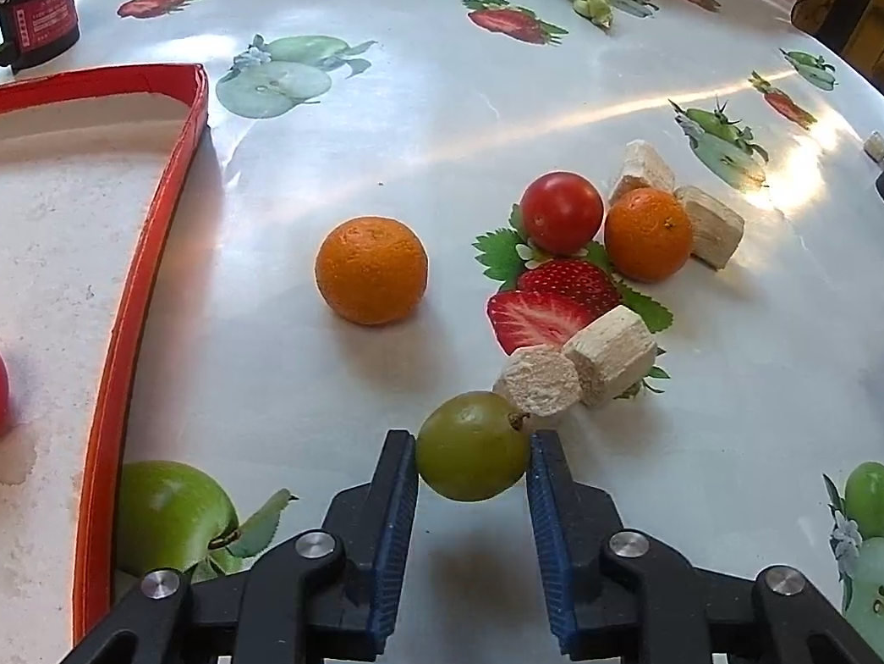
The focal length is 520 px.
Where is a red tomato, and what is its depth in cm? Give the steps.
Pixel: (559, 207)
Edges: (532, 182), (589, 240)
Size in pixels = √((589 − 532)² + (240 − 182)²) = 81 px
True size ≈ 3.1 cm
Distance from the camera = focal length × true size / size in pixels = 520 × 3.1 / 81 = 19.9 cm
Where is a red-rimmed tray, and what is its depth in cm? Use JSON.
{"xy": [23, 235], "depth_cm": 15.3}
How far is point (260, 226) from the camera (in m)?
0.183
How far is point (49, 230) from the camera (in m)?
0.157
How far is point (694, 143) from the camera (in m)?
0.288
